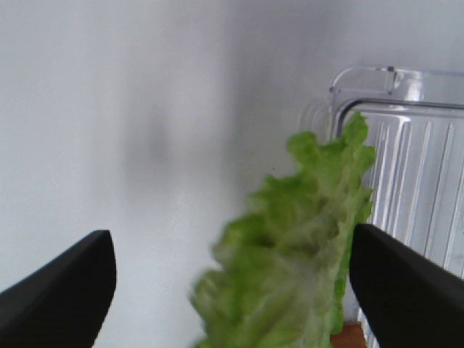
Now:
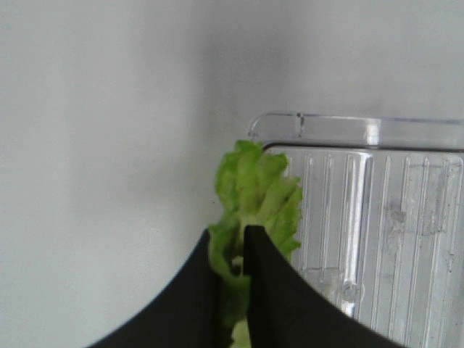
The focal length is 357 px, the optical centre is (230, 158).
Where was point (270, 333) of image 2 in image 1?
on the gripper
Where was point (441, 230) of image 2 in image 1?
out of view
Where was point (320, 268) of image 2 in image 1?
hidden
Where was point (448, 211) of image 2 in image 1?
out of view
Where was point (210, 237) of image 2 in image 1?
on the gripper
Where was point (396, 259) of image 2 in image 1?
out of view
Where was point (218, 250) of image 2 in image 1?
on the gripper
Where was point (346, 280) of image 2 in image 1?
hidden
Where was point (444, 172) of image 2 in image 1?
out of view
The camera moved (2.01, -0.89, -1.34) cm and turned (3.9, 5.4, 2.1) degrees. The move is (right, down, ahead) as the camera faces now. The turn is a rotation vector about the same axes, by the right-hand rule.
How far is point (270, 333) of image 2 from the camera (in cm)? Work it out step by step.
Same point in image 1: it moves with the camera, so can't triangulate
Depth by eye ≈ 6.9 cm
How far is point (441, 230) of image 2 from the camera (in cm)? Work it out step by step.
Same point in image 1: out of view, so can't triangulate
Depth by eye ≈ 20.5 cm
